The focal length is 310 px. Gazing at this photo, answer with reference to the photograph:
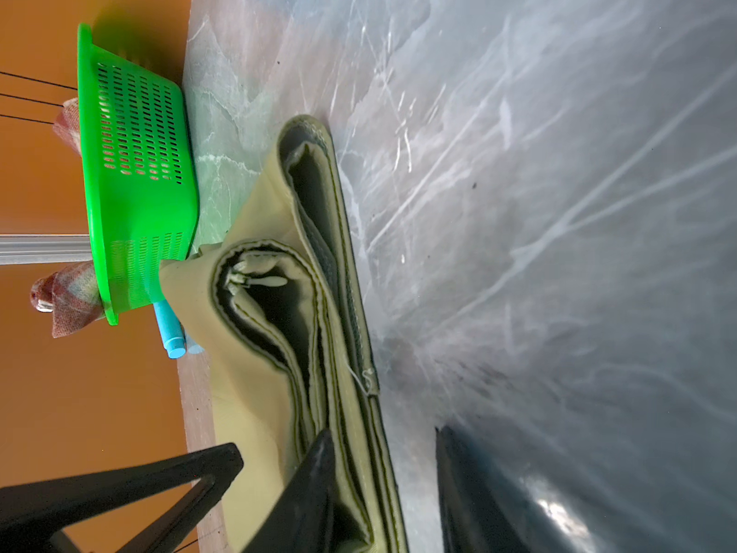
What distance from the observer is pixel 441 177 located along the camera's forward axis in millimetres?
91

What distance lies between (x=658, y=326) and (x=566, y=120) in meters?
0.042

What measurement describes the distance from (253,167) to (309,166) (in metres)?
0.109

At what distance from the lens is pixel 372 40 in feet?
0.364

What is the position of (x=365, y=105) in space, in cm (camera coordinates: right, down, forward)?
(-0.1, -6.1, 11.7)

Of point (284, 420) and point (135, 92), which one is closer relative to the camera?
point (284, 420)

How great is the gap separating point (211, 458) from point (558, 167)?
16.6 centimetres

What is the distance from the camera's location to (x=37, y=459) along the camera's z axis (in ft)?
1.949

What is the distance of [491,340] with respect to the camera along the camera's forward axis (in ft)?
0.267

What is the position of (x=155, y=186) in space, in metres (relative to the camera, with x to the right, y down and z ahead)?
(-0.230, -0.091, 0.348)

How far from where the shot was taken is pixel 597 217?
0.197ft

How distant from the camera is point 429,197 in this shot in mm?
95

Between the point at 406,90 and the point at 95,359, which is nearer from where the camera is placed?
the point at 406,90

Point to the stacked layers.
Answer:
(260,311)

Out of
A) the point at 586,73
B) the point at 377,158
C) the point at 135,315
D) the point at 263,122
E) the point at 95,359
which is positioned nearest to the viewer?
the point at 586,73

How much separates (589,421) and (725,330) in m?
0.029

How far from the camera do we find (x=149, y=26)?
0.399 metres

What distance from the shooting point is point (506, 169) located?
0.244 feet
